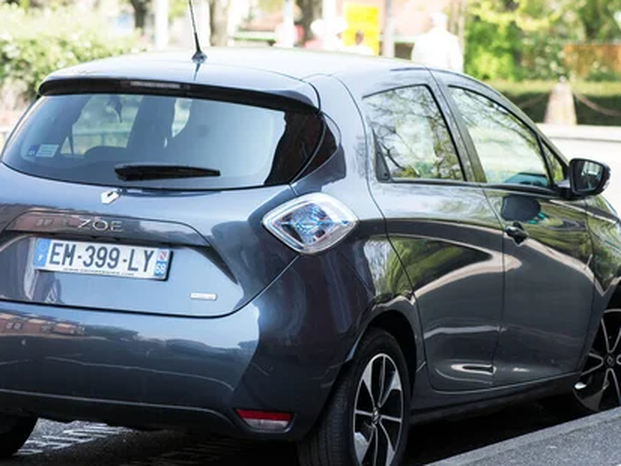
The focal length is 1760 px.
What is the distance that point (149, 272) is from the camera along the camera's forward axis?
575 centimetres

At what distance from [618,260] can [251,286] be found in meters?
2.80

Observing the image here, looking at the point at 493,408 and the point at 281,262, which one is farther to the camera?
the point at 493,408

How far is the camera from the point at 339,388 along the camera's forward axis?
19.3 feet

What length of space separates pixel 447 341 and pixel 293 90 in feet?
3.80

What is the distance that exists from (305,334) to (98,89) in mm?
1257

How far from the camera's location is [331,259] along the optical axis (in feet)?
19.0

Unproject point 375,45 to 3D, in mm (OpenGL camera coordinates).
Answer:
(1355, 3924, -36888)

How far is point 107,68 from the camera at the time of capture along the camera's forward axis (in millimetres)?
6349

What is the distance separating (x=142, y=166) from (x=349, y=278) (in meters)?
0.81

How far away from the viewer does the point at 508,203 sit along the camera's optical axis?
7.06 meters

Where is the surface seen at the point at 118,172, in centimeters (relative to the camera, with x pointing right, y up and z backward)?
(-65, 21, -598)

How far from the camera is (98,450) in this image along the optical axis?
6.95 metres

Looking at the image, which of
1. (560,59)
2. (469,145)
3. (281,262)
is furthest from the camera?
(560,59)

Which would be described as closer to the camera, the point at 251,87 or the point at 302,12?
the point at 251,87

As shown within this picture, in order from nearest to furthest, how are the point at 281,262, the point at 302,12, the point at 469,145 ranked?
the point at 281,262 → the point at 469,145 → the point at 302,12

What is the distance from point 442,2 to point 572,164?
52.7 m

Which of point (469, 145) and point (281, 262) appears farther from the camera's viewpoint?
point (469, 145)

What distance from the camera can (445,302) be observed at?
649cm

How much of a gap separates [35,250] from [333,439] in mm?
1187

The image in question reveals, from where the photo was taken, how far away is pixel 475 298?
6.72 meters

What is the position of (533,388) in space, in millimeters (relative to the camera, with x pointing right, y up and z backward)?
(928, -649, -7359)

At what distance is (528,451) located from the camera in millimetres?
6421
